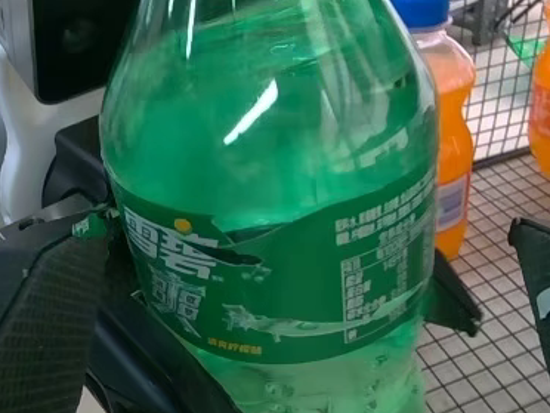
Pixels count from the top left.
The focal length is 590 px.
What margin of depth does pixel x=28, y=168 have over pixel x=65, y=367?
Just about 6.8 centimeters.
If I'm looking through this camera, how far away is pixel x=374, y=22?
The camera is 9.0 centimeters from pixel x=374, y=22.
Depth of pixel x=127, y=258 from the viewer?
Pixel x=127, y=258 sits about 11.7 centimeters away.
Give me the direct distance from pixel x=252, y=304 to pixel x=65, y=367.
Approximately 3.2 centimeters.
